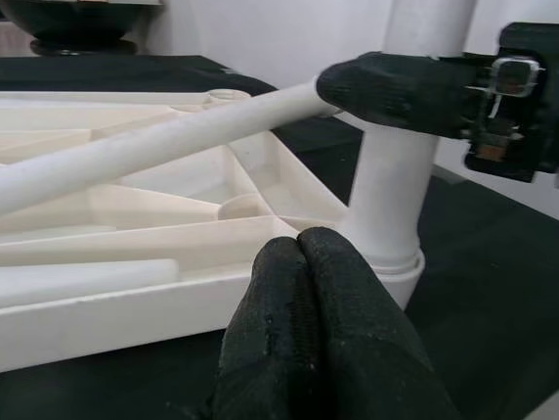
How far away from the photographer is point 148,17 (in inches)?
38.63

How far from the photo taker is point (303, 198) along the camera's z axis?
30.9cm

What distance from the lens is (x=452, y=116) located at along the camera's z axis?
0.14m

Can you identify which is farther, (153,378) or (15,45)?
(15,45)

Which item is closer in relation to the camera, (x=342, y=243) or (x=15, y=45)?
(x=342, y=243)

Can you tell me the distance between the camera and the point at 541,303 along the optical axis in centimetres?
28.6

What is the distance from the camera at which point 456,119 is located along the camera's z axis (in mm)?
146

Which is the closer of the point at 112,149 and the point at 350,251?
the point at 350,251

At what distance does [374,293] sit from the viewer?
0.07 meters

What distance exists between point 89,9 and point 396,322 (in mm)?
993

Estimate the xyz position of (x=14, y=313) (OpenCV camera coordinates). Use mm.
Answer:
(-117, 46, 173)

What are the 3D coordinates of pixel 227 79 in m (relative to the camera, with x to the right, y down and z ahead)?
(-0.094, -0.232, 0.706)

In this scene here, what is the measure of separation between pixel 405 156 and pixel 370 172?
21 millimetres

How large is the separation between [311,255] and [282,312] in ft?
0.07

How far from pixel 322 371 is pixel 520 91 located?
5.20 inches

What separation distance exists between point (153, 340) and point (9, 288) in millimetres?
71

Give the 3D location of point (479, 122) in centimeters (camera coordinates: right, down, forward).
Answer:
(7.6, -3.3, 15.0)

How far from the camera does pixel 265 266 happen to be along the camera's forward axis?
0.08 m

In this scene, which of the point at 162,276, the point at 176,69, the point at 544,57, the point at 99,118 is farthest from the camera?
the point at 176,69

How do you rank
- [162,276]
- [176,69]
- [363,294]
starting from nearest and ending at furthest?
[363,294] → [162,276] → [176,69]

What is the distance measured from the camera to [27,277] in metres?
0.18

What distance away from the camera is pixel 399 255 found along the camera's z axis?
0.712 feet

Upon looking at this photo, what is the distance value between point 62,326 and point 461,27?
0.712ft
